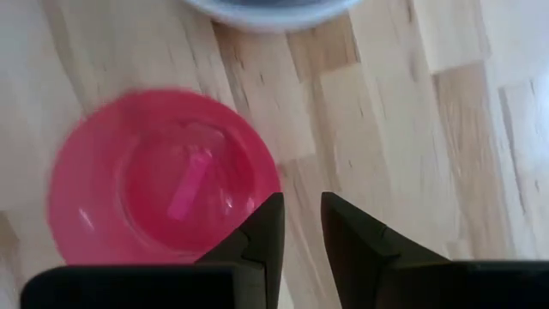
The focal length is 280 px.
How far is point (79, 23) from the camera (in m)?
0.178
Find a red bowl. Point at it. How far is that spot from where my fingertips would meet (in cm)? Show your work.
Where the fingertips would meet: pixel (304, 203), depth ≈ 10.9 cm
Red bowl: pixel (165, 176), depth ≈ 18.3 cm
Ahead = object depth - fingertip depth = 18.3 - 10.9 = 7.4 cm
Right of the fingertips ≈ -8.4 cm
Down from the fingertips ≈ -0.5 cm
Distance = sqrt(ahead^2 + right^2 + down^2) = sqrt(7.4^2 + (-8.4)^2 + (-0.5)^2) = 11.2 cm
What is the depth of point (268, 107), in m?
0.186
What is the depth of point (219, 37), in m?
0.182
